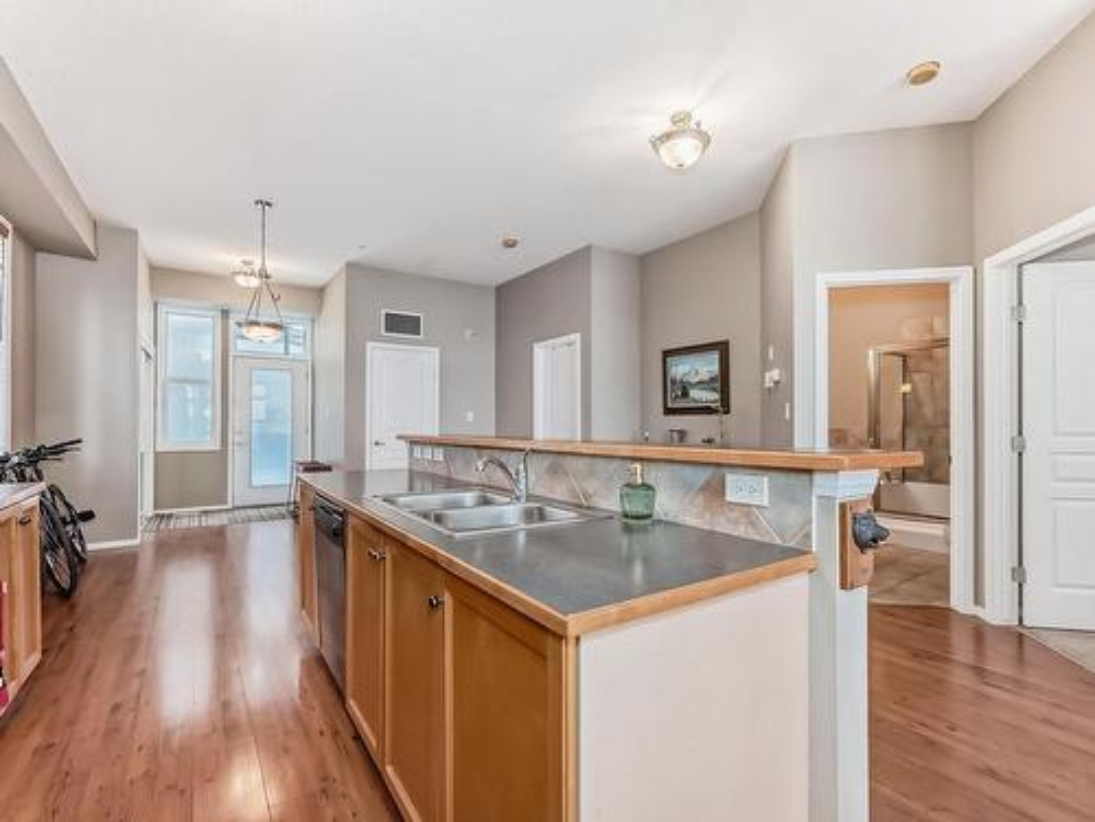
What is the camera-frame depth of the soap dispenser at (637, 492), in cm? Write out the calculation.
Opposite edges: (638, 462), (638, 522)
Real size across the line of sight ≈ 18.0 cm
Size in the image = 522 - 462 = 60 px
Focal length ≈ 540 px
Distance = focal length · real size / size in the image = 540 · 18.0 / 60 = 162.0 cm
